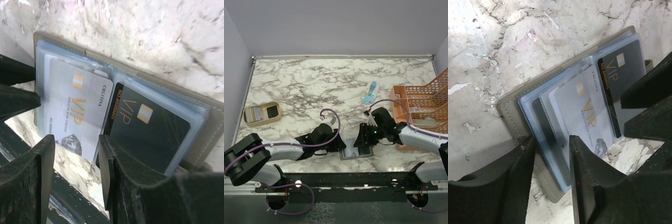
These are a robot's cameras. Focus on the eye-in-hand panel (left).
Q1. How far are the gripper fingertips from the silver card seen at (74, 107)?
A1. It's 30 mm.

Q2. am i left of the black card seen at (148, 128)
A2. yes

